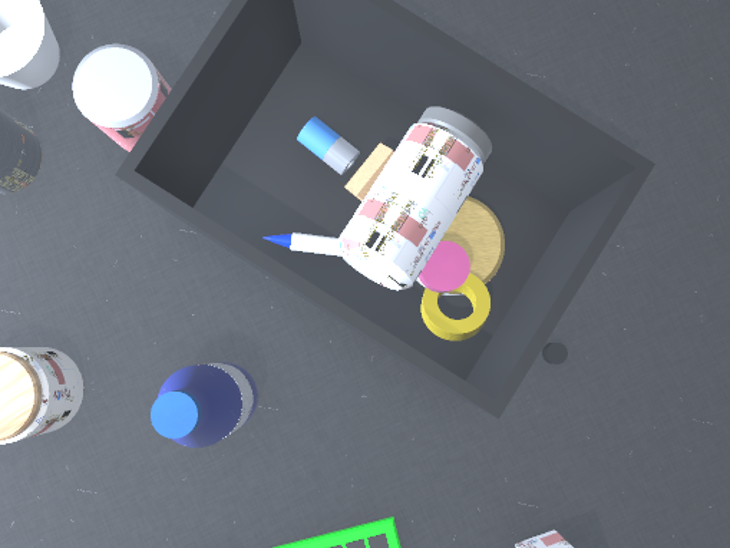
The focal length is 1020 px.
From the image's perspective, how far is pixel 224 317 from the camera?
0.888 metres

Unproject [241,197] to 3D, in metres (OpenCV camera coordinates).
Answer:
(-0.108, -0.067, 0.893)

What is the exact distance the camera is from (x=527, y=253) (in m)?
0.890

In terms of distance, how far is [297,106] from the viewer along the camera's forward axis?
0.899 meters

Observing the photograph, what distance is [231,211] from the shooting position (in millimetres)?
892

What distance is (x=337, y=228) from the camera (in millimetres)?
891

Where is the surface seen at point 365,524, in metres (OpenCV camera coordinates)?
(0.000, 0.214, 0.872)

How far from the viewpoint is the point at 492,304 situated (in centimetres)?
88.7

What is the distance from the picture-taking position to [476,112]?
0.779 metres

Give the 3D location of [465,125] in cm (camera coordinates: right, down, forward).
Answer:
(7.3, -10.8, 73.8)

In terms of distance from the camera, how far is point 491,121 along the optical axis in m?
0.778

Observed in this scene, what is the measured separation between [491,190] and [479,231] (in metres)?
0.056

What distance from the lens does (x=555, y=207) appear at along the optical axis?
893mm
